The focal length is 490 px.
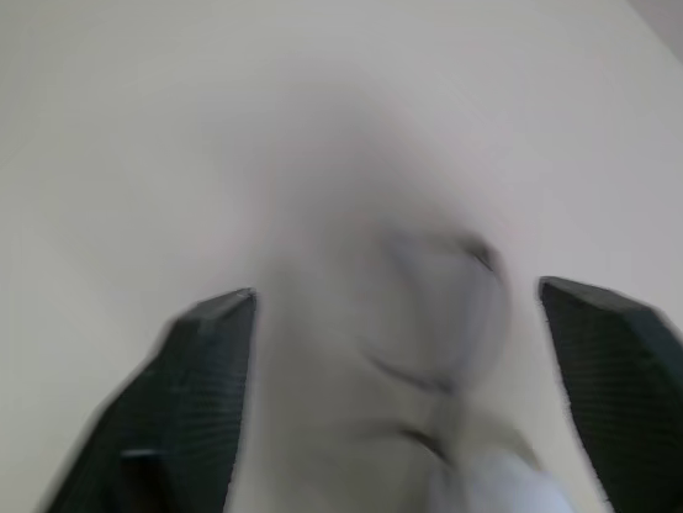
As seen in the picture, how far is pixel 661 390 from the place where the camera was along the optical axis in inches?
2.44

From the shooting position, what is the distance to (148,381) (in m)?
0.07

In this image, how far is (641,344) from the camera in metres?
0.07

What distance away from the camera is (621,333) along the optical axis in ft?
0.23

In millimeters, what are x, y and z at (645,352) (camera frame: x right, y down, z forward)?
(42, 13, 66)

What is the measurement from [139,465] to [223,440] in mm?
19

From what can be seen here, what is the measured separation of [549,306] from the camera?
98 mm

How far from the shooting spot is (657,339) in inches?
2.66

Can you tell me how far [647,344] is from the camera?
6.6 centimetres

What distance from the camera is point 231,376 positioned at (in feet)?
0.27

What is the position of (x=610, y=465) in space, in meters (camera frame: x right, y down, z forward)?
(0.041, 0.032, 0.072)

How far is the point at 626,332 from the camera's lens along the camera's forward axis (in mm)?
70

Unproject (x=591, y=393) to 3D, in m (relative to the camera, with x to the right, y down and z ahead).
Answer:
(0.041, 0.023, 0.079)
